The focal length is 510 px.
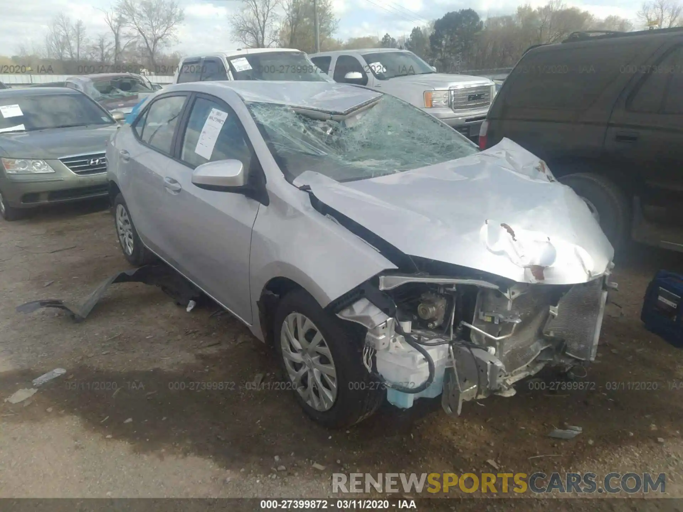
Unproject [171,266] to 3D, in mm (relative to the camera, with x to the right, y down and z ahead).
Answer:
(-1372, 85, 4152)

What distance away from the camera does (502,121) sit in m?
5.32

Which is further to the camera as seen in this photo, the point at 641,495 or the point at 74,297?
the point at 74,297

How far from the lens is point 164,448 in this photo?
8.96ft

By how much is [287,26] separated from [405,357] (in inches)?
1908

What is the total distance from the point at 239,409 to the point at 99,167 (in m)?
5.34

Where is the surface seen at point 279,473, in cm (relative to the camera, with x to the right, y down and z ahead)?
(-31, 108, 255)

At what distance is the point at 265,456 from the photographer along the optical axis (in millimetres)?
2660

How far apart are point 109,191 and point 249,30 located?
45.6 metres

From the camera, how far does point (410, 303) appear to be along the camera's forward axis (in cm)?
245

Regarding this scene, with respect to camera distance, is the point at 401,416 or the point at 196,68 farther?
the point at 196,68

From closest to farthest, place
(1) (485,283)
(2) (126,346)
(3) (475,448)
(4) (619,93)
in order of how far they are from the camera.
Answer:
(1) (485,283), (3) (475,448), (2) (126,346), (4) (619,93)

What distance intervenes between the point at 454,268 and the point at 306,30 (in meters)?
47.3

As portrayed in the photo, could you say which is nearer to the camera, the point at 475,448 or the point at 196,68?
the point at 475,448

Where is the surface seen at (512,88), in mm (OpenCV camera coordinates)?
(1761, -1732, 5297)

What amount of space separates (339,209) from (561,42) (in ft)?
13.0

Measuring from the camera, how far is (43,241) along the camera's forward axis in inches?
245

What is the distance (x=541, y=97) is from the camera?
5.04m

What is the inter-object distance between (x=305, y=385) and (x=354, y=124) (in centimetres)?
174

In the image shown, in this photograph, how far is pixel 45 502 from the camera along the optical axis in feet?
7.97

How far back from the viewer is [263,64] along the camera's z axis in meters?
8.98

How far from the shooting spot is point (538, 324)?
2.59m

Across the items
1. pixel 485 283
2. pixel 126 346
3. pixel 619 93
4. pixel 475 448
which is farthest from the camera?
pixel 619 93
